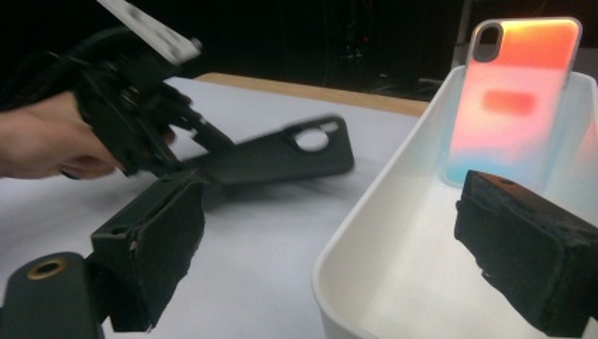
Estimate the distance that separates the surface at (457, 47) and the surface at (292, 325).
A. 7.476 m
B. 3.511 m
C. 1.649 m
C.
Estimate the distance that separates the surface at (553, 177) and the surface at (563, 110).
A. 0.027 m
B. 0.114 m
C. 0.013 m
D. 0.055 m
D.
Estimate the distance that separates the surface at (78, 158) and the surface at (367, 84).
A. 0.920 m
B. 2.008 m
B.
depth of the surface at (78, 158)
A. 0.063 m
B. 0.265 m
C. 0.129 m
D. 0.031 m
B.
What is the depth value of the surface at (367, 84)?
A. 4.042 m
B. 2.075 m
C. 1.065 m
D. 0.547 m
B.
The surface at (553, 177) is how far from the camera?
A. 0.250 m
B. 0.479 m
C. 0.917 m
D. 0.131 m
A.
